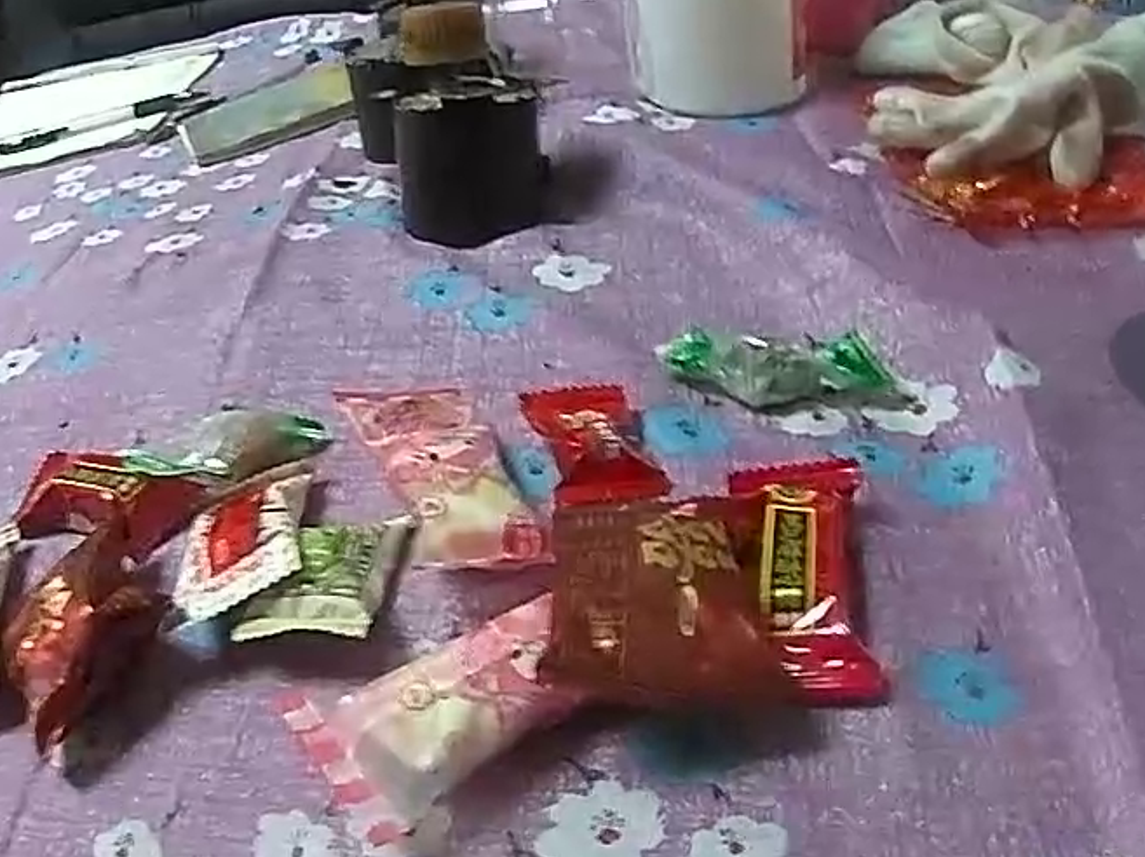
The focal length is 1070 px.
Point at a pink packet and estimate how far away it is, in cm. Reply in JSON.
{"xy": [436, 452], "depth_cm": 27.9}
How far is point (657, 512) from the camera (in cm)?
24.7
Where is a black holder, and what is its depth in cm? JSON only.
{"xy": [466, 138], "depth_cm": 37.5}
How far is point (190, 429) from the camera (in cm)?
30.1
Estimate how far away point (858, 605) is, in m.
0.250
